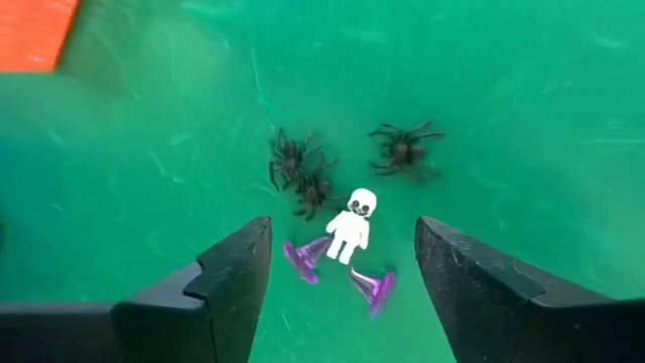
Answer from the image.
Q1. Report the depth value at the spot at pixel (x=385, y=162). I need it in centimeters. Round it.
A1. 15 centimeters

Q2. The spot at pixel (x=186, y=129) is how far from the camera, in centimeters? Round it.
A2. 19 centimeters

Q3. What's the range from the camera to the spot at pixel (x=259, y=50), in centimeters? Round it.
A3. 17 centimeters

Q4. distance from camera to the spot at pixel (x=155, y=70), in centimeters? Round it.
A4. 19 centimeters

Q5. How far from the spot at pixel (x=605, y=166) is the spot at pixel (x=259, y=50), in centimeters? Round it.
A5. 16 centimeters

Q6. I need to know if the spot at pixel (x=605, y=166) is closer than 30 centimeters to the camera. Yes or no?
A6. yes

